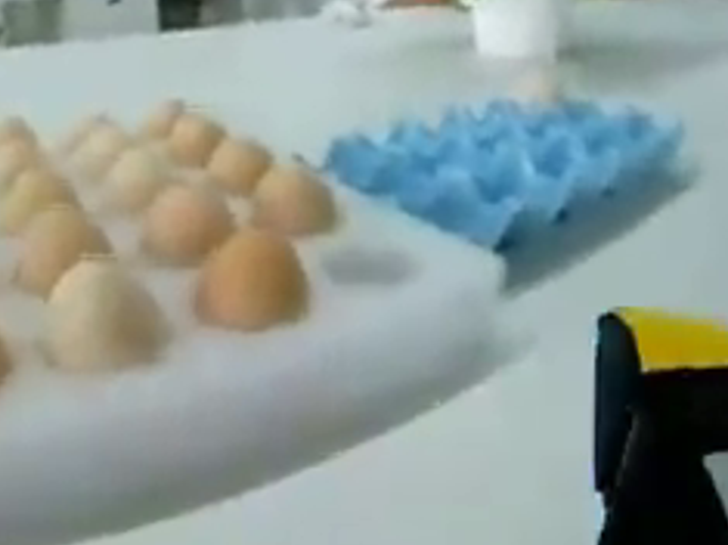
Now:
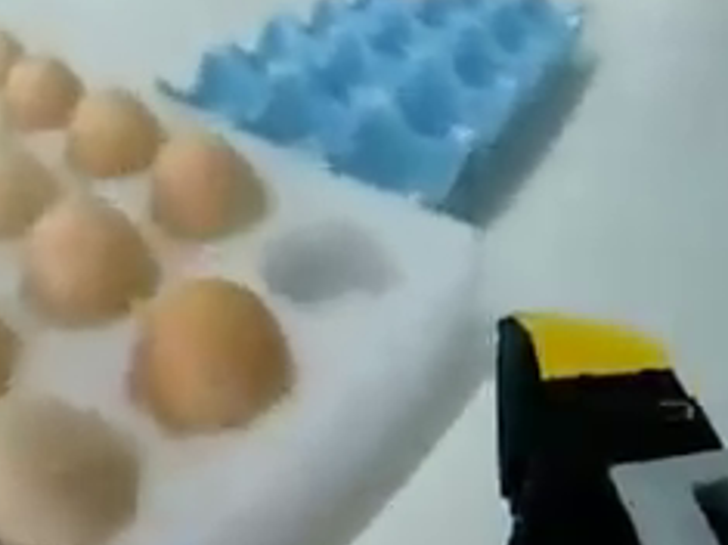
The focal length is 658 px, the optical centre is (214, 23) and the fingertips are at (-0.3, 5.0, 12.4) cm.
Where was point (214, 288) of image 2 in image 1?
[265, 239]
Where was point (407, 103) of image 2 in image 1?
[483, 180]
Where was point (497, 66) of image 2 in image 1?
[571, 163]
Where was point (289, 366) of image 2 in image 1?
[303, 308]
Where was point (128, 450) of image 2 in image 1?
[168, 332]
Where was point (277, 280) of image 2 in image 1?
[325, 265]
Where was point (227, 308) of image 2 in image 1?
[268, 250]
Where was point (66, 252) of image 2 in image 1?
[175, 216]
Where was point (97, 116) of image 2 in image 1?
[229, 153]
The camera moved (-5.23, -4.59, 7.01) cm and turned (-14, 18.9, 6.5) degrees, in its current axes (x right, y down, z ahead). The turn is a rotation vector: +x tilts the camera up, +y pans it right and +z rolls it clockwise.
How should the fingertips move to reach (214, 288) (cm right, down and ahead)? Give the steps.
Match in image 1: (265, 239)
Lens distortion: noticeable, but triangulation still works here
Without the rotation = (265, 239) rotated by (14, -18.9, -6.5) degrees = (61, 78)
Disparity in y = 78 − 288 = -210 px
Pixels from centre = 78 − 23 = 55 px
Depth = (focal length × move down − pixels from centre × move ahead) ÷ disparity = (658 × (-4.59) − 55 × 7.01) ÷ (-210) = (-3020.22 − 385.55) ÷ (-210) = -3405.77 ÷ (-210) = 16.2 cm
Right of the camera ≈ 0.0 cm
Down from the camera ≈ 6.9 cm
Offset = (right, down, depth) − fingertips = (0.0, 6.9, 16.2) − (-0.3, 5.0, 12.4) = (0.3, 1.9, 3.8) cm
Between the fingers? no
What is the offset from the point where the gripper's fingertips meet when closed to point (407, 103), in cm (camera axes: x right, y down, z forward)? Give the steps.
Match in image 1: (483, 180)
Lens distortion: too large to triangulate
Depth by eye ≈ 27.6 cm
Right of the camera ≈ 8.4 cm
Down from the camera ≈ 3.5 cm
Offset = (right, down, depth) − fingertips = (8.4, 3.5, 27.6) − (-0.3, 5.0, 12.4) = (8.7, -1.5, 15.2) cm
Between the fingers? no
